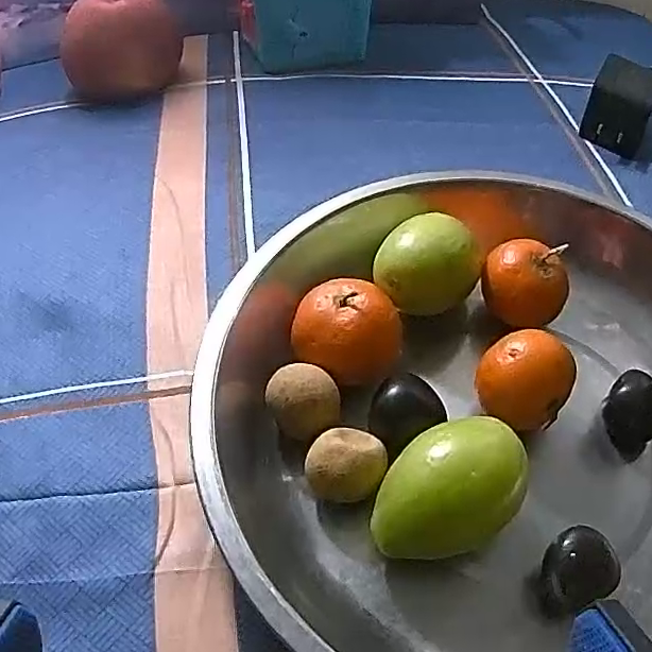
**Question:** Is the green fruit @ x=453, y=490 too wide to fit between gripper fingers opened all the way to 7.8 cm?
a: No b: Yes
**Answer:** a: No

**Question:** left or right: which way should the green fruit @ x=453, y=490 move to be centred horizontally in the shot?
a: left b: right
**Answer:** a: left

